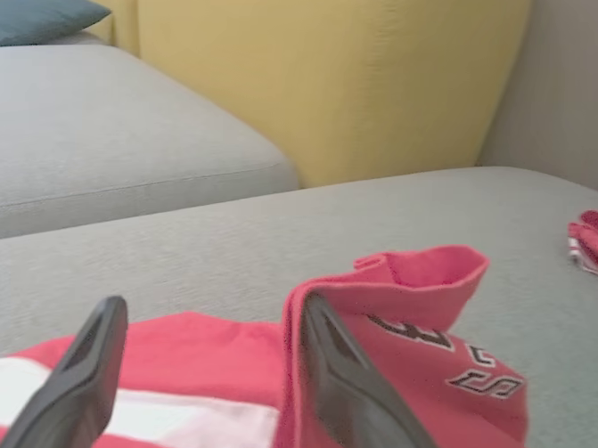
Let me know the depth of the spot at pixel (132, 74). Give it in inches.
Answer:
Around 39.4 inches
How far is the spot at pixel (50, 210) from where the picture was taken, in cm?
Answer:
Around 49.7 centimetres
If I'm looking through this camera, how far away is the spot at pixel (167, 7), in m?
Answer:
Around 1.181 metres
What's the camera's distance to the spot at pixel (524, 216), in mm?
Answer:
Around 500 millimetres
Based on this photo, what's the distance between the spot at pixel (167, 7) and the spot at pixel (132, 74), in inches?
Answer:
Around 11.6 inches
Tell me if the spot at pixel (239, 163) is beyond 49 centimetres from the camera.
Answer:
Yes
